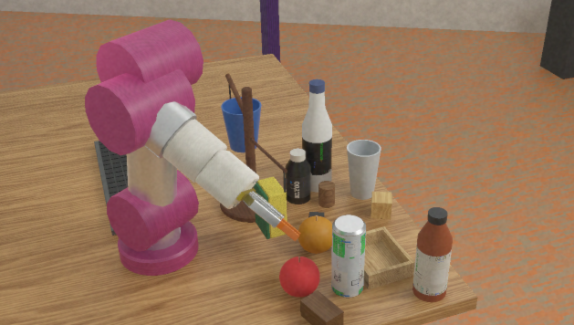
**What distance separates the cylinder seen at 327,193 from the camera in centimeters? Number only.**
130

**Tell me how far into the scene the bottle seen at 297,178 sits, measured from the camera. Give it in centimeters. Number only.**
130

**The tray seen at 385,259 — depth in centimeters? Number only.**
117

